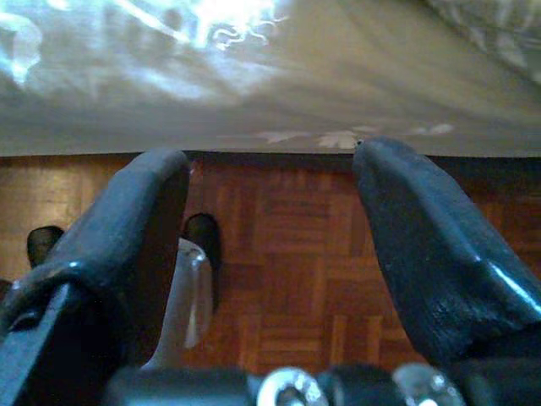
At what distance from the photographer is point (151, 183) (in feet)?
0.228

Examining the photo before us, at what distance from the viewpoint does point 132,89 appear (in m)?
0.280

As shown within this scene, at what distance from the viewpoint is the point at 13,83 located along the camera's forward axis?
10.71 inches

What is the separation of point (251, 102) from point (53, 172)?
1.661 feet

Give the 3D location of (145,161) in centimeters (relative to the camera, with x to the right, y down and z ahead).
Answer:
(-2.7, -0.8, 7.6)

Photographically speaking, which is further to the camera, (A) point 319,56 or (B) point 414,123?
(B) point 414,123

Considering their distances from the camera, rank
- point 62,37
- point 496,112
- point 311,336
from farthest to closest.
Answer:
point 311,336, point 496,112, point 62,37

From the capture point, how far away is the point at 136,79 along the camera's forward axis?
0.272 meters

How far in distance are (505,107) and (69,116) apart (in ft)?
1.362

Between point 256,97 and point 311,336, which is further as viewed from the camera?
point 311,336

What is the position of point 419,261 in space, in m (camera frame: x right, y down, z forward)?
(0.030, 0.013, 0.066)

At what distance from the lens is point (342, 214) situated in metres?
0.690

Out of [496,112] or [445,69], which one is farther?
[496,112]

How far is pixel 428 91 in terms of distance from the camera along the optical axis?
0.966ft

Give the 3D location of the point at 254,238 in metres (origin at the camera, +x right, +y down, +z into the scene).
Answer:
(-0.027, 0.083, 0.681)

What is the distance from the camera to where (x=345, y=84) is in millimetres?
284

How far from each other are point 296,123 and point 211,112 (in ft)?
0.296

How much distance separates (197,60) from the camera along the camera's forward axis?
0.260 m

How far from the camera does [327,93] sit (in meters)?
0.296

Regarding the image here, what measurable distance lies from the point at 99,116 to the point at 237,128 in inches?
5.23

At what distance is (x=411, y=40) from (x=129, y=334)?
0.272 m

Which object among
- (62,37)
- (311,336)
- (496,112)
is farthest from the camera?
(311,336)
